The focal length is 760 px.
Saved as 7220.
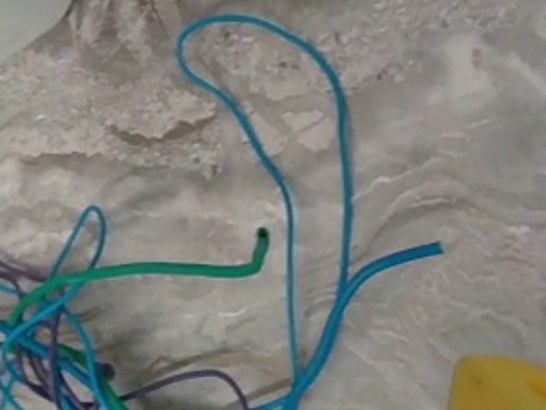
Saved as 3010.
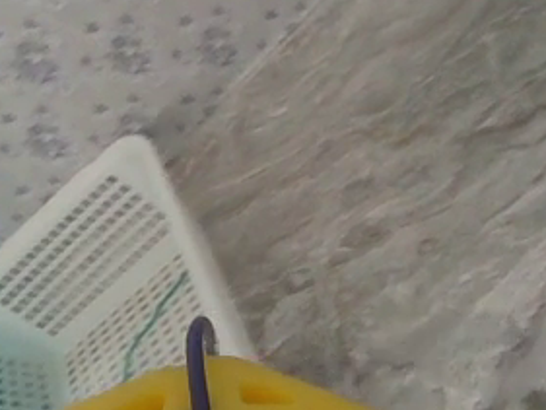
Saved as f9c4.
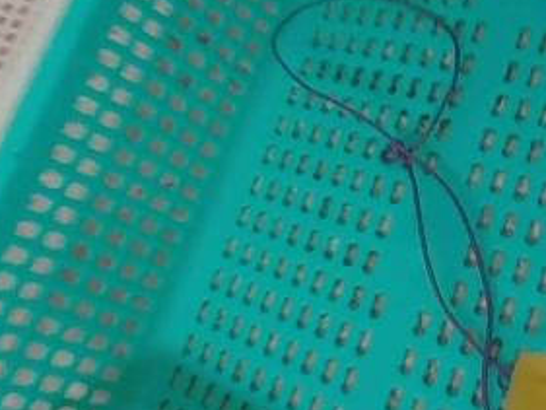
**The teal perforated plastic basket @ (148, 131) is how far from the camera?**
Approx. 317 millimetres

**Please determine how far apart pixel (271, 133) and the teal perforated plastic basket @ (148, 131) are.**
Approx. 61 millimetres

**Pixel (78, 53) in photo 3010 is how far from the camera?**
Approx. 658 millimetres

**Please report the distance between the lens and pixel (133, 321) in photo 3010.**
Approx. 664 millimetres

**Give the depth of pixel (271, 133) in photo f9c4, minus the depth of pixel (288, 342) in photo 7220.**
123 millimetres

